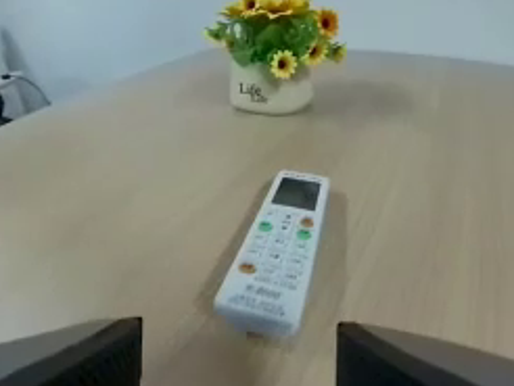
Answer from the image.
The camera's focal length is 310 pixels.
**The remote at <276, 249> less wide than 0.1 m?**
Yes

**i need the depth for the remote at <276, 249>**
That's 18 cm.

